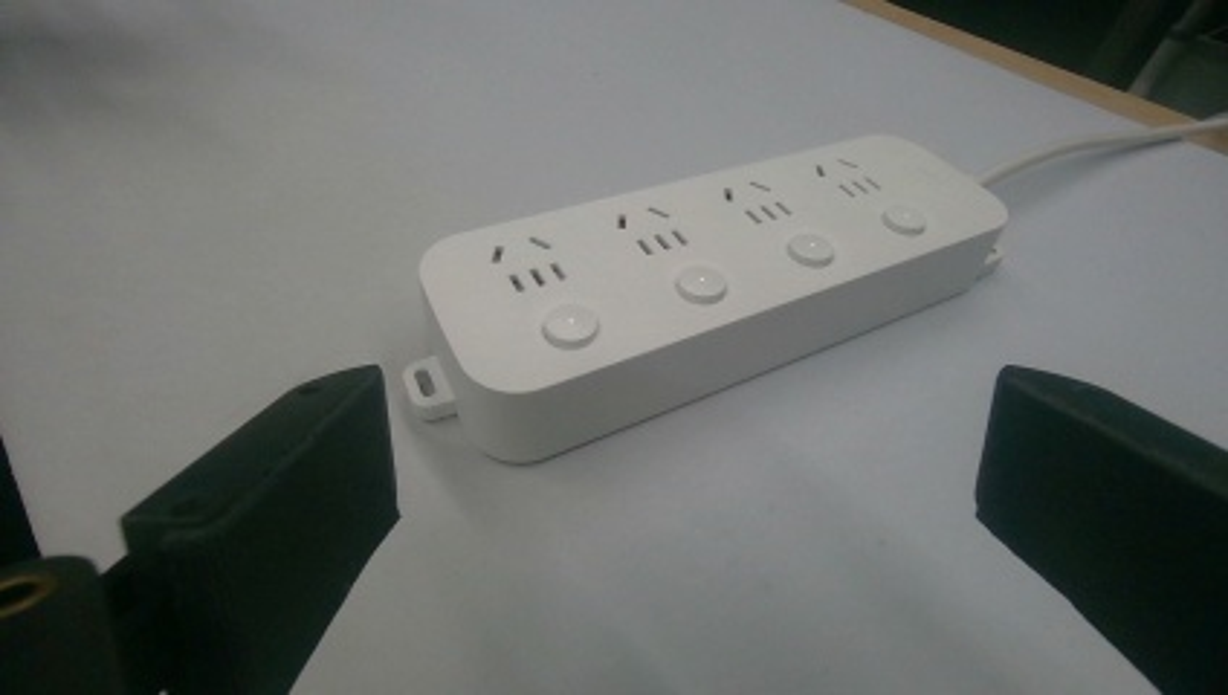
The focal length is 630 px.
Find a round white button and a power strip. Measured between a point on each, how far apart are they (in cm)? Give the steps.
Round white button: at (569, 328), depth ≈ 16.5 cm
Power strip: at (621, 302), depth ≈ 17.6 cm
Gap across the image ≈ 1.6 cm
Depth gap = 17.6 - 16.5 = 1.1 cm
Straight-line distance = √(gap across the image² + depth gap²) = √(1.6² + 1.1²) = 1.9 cm
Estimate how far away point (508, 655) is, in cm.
14.0
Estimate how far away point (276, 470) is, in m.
0.065
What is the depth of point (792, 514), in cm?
17.0
